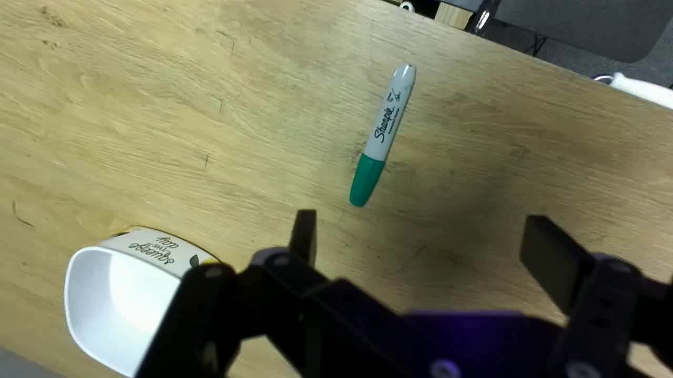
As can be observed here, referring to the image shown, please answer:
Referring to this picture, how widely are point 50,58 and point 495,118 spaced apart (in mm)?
441

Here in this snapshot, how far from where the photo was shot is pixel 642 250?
1.129ft

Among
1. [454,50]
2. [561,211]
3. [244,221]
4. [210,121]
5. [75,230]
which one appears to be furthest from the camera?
[75,230]

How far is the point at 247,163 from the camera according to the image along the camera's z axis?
1.289ft

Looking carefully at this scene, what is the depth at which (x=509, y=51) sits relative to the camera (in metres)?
0.31

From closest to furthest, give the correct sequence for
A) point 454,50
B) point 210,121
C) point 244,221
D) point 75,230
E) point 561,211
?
point 454,50 < point 561,211 < point 210,121 < point 244,221 < point 75,230

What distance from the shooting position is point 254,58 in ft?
1.16

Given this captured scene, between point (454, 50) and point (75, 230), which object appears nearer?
point (454, 50)

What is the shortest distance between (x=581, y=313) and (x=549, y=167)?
28.4 centimetres

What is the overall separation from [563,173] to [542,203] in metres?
0.03

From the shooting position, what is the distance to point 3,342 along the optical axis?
1.963 feet

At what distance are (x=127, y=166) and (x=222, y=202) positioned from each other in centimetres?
11.5

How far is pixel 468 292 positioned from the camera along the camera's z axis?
0.40 meters

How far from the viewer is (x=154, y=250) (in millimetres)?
409

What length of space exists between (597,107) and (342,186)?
22.6 centimetres

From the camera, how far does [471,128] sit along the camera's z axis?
0.34 meters

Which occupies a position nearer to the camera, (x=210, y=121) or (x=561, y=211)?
(x=561, y=211)

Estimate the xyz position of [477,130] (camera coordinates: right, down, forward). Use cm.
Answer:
(12.0, -5.2, 33.6)

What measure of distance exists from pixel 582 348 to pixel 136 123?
16.93 inches

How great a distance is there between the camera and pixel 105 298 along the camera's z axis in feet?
1.61

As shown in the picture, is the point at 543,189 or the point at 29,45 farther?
the point at 29,45

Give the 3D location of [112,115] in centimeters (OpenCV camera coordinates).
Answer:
(-23.9, -7.8, 40.6)

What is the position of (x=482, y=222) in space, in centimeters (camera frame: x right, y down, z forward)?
(13.6, 3.1, 36.6)
